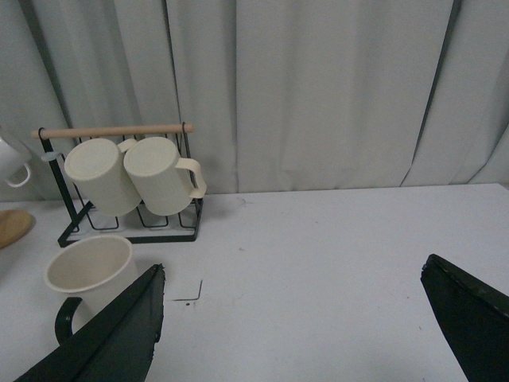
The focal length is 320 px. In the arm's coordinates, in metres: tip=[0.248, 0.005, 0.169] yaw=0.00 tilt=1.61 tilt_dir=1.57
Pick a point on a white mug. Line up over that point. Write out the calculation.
White mug: pixel (92, 270)
Spot straight below the gripper: below the picture
Offset right in the picture ≈ -0.222 m
Offset up in the picture ≈ 0.233 m
Picture right, in the arm's axes = (cos(yaw), sin(yaw)) = (cos(0.00), sin(0.00)) = (1.000, 0.000)
Picture up, in the arm's axes = (-sin(yaw), cos(yaw)) = (0.000, 1.000)
Move = offset right · picture right + offset up · picture up = -0.222 · (1.000, 0.000) + 0.233 · (0.000, 1.000) = (-0.222, 0.233) m
New position = tip + move = (0.248, 0.005) + (-0.222, 0.233) = (0.026, 0.238) m
Length of the move = √((-0.222)² + 0.233²) = 0.322 m
Already lined up (within 0.02 m)? 0.322 ≥ 0.02, so no
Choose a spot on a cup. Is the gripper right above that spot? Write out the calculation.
Cup: pixel (157, 171)
Spot straight below the gripper: below the picture
Offset right in the picture ≈ -0.139 m
Offset up in the picture ≈ 0.303 m
Picture right, in the arm's axes = (cos(yaw), sin(yaw)) = (cos(0.00), sin(0.00)) = (1.000, 0.000)
Picture up, in the arm's axes = (-sin(yaw), cos(yaw)) = (0.000, 1.000)
Move = offset right · picture right + offset up · picture up = -0.139 · (1.000, 0.000) + 0.303 · (0.000, 1.000) = (-0.139, 0.303) m
New position = tip + move = (0.248, 0.005) + (-0.139, 0.303) = (0.109, 0.308) m
Length of the move = √((-0.139)² + 0.303²) = 0.333 m
Lined up (within 0.02 m)? 0.333 ≥ 0.02, so no
